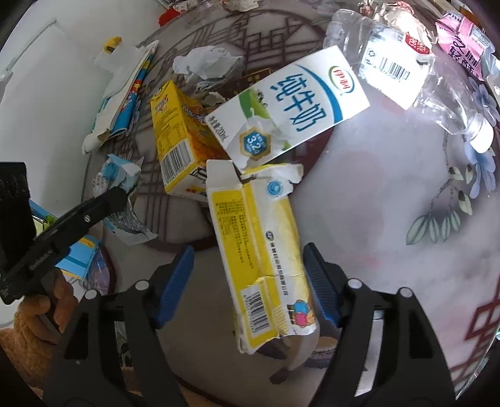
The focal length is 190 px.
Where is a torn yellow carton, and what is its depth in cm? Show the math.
Pixel: (252, 216)
Opposite edges: (222, 257), (300, 250)
Span in pixels = √((300 − 222)² + (257 − 250)²) = 78 px
Real span ≈ 4.7 cm
Distance = focal length × real span ÷ span in pixels = 190 × 4.7 ÷ 78 = 11.4 cm
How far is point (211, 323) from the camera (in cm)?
16.4
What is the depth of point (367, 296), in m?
0.060
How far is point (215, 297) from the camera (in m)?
0.167
